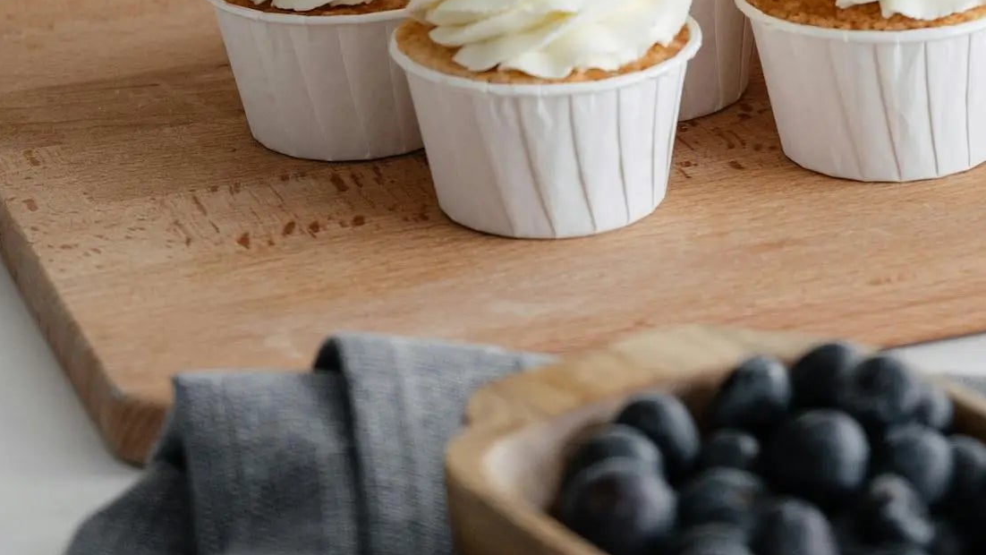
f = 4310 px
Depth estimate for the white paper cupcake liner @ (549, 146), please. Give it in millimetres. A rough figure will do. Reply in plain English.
I'd say 866 millimeters.

